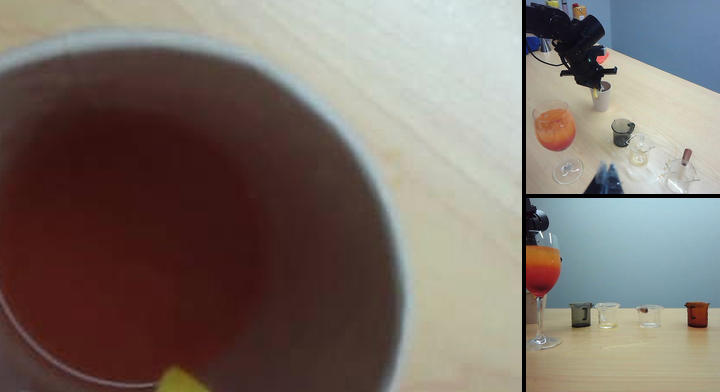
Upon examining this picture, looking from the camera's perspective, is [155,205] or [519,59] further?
[519,59]

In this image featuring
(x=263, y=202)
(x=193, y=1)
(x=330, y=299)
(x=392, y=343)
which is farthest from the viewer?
(x=193, y=1)

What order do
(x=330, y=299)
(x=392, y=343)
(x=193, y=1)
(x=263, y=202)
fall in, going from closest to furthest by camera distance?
1. (x=392, y=343)
2. (x=330, y=299)
3. (x=263, y=202)
4. (x=193, y=1)

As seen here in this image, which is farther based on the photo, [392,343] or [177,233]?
[177,233]

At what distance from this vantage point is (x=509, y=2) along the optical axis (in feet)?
0.71

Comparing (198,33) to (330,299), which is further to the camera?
(198,33)

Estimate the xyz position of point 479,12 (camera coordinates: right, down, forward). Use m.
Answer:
(0.060, -0.051, 0.214)

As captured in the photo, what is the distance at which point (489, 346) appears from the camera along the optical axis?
21.9 centimetres

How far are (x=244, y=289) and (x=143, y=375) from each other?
0.098ft

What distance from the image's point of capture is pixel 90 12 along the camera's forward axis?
7.62 inches

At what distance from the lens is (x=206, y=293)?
179 mm

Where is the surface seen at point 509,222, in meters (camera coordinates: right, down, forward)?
(0.069, 0.007, 0.218)

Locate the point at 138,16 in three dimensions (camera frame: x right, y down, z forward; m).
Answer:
(-0.031, -0.046, 0.196)

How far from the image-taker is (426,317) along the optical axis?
0.704ft

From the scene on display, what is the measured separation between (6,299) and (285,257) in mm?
62

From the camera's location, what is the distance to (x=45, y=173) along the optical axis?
0.555ft

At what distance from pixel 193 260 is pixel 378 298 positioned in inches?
2.81

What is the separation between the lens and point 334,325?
131 millimetres

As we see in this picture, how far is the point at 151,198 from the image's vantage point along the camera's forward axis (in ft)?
0.58

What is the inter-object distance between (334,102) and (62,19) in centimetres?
7.3

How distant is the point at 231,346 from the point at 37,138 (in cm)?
6.2

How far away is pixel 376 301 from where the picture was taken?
11.6 cm
